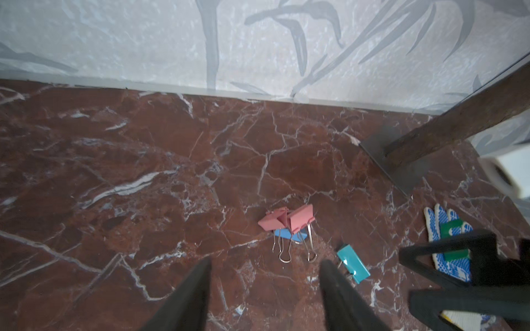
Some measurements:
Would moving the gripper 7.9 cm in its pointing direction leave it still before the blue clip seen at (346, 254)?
yes
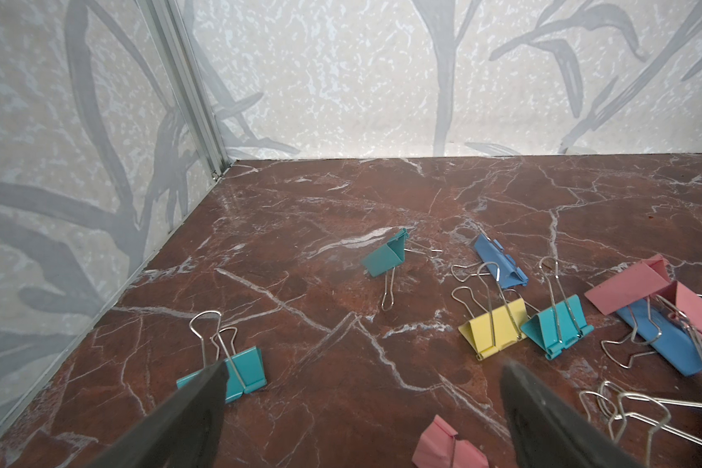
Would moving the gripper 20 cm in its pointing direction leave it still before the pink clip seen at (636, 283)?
no
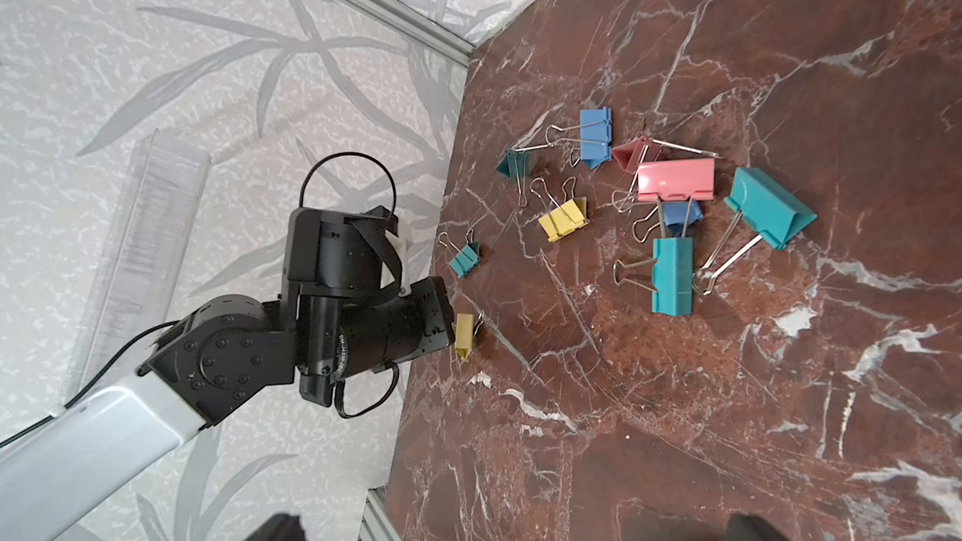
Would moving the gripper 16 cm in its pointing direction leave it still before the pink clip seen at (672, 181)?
yes
